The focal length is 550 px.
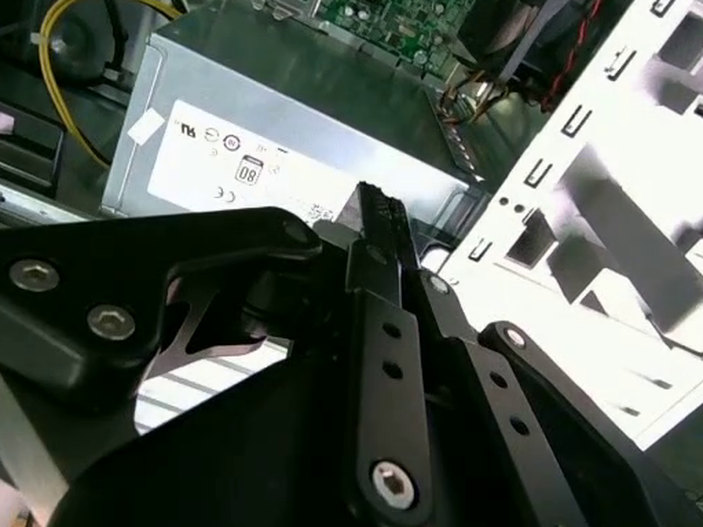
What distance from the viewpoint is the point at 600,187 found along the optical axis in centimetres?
38.5

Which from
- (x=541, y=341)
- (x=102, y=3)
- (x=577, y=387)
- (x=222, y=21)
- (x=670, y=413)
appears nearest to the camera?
(x=577, y=387)

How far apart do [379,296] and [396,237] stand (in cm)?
3.8

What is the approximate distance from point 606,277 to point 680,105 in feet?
0.39

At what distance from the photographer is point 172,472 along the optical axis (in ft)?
0.20

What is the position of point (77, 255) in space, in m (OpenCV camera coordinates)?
(-0.041, -0.001, 0.081)

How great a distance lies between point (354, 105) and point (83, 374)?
188 mm

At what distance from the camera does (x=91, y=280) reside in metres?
0.08

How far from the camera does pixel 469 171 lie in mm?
233

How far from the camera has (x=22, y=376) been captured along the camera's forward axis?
7.0 cm

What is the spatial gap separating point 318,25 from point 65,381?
0.30 m

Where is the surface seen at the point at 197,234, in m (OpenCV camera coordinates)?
(-0.028, -0.005, 0.099)

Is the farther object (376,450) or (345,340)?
(345,340)

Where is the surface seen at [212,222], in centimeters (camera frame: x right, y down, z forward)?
(-2.7, -0.8, 10.5)

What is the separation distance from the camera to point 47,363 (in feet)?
0.22

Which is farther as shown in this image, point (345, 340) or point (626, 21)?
point (626, 21)

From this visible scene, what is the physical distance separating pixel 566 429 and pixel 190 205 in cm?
17.2

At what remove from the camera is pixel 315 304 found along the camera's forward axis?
0.11 meters

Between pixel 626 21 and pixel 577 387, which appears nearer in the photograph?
pixel 577 387

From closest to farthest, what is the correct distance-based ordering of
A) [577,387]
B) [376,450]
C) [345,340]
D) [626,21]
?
[376,450]
[345,340]
[577,387]
[626,21]

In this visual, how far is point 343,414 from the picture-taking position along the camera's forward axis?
0.07 meters

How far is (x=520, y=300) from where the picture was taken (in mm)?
447

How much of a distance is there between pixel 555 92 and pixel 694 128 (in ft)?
0.74
